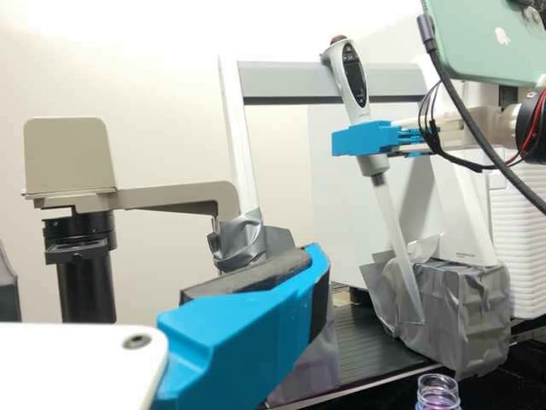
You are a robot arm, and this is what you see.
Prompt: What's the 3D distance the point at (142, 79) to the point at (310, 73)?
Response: 31.2 inches

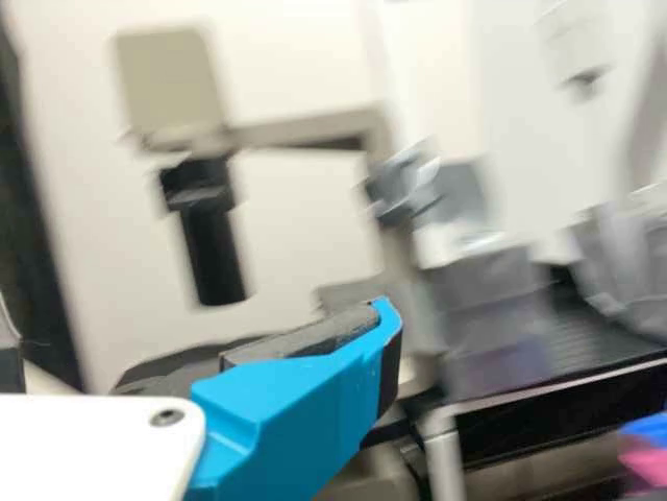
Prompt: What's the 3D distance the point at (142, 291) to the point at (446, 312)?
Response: 37.4 inches

